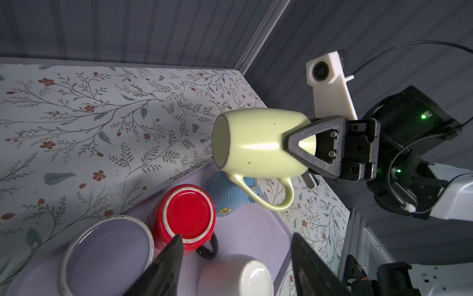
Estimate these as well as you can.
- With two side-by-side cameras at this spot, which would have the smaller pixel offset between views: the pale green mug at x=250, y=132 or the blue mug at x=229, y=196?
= the blue mug
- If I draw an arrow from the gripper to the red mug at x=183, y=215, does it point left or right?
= left
